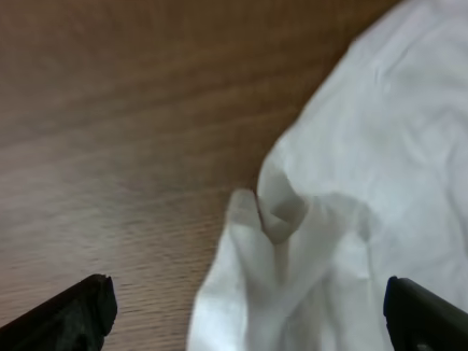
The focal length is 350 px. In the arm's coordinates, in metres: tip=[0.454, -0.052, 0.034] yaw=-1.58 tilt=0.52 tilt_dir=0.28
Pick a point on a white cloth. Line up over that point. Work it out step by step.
White cloth: pixel (428, 183)
Where the gripper would land: (268, 258)
Gap right in the picture ≈ 0.062 m
Gap up in the picture ≈ 0.031 m
Picture right, in the arm's axes = (cos(yaw), sin(yaw)) = (cos(-1.58), sin(-1.58)) = (-0.009, -1.000)
Picture up, in the arm's axes = (-sin(yaw), cos(yaw)) = (1.000, -0.009)
Move = gap right × picture right + gap up × picture up = 0.062 × (-0.009, -1.000) + 0.031 × (1.000, -0.009) = (0.030, -0.062) m
Goal = tip + move = (0.454, -0.052) + (0.030, -0.062) = (0.484, -0.114) m
Distance to move = √(0.030² + (-0.062)²) = 0.069 m
Lined up before moving (within 0.02 m)? 0.069 ≥ 0.02, so no
